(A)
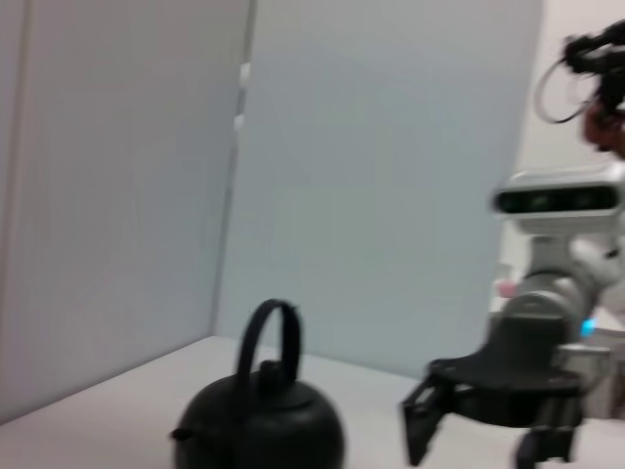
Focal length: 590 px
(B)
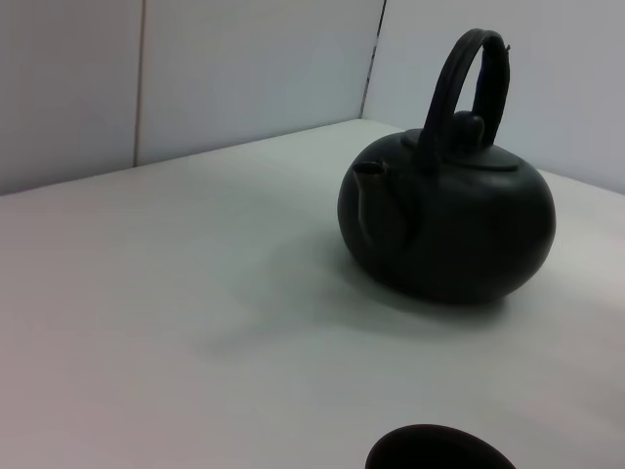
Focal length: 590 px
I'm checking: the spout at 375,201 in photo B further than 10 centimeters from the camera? Yes.
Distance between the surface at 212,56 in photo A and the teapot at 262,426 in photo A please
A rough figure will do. About 50 centimeters.
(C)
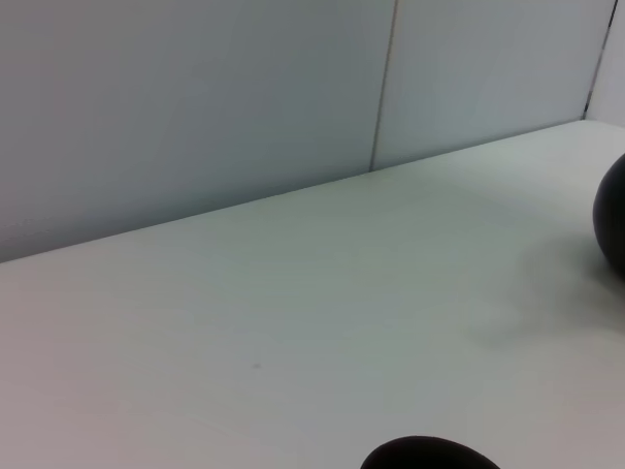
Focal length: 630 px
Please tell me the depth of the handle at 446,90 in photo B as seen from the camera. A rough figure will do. About 32 centimeters.
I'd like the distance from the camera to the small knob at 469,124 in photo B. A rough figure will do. About 35 centimeters.
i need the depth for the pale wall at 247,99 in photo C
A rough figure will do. About 43 centimeters.
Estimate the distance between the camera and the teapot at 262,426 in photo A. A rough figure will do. About 41 centimeters.
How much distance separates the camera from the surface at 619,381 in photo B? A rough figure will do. About 32 centimeters.
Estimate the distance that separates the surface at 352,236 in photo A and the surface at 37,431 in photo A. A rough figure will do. About 46 centimeters.
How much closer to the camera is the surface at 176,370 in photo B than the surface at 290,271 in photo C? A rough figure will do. 11 centimeters.
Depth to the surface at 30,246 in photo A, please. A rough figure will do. About 53 centimeters.
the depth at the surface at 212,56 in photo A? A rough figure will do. About 75 centimeters.
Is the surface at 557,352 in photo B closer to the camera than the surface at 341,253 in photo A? Yes.
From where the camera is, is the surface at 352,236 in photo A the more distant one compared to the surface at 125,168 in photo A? Yes.
